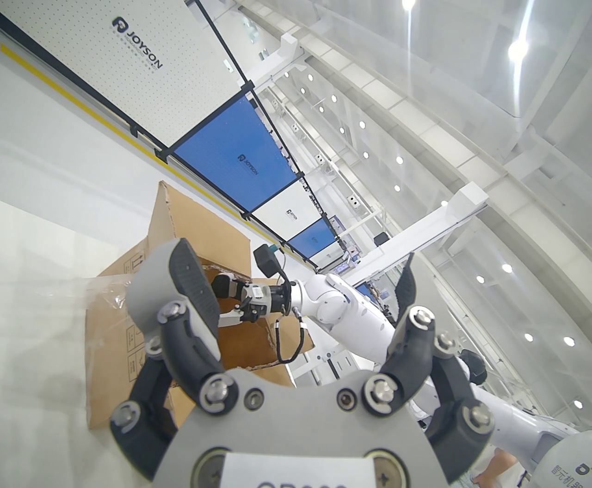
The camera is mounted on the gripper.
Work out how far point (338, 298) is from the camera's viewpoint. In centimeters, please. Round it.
approximately 46 cm
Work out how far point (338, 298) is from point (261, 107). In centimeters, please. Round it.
approximately 251 cm
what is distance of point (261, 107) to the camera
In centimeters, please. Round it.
approximately 234 cm
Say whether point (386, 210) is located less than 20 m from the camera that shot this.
yes
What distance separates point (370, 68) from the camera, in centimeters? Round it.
approximately 864 cm
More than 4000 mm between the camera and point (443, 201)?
yes
